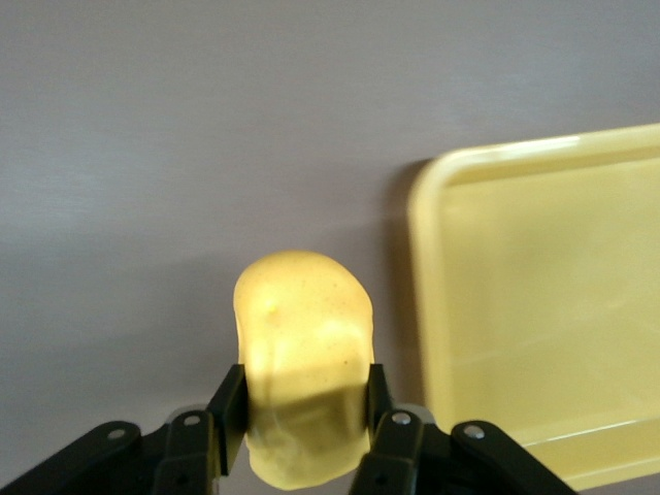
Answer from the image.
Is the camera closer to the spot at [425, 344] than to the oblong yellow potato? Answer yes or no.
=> No
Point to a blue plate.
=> Not in this picture
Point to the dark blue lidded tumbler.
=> No dark blue lidded tumbler in view
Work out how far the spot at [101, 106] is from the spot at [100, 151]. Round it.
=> 0.03 m
